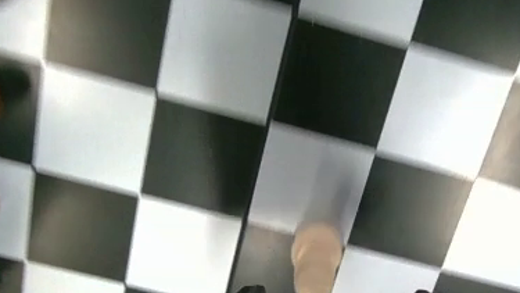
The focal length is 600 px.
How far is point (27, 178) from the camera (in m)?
0.177
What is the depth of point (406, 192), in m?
0.182
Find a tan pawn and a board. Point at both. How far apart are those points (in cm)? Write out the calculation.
Tan pawn: pixel (315, 254), depth ~ 17.9 cm
Board: pixel (443, 68), depth ~ 16.8 cm
Difference in the image plane ~ 6.4 cm
Depth difference = 17.9 - 16.8 = 1.1 cm
Straight-line distance = sqrt(difference in the image plane**2 + depth difference**2) = sqrt(6.4**2 + 1.1**2) = 6.5 cm
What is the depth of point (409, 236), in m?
0.188
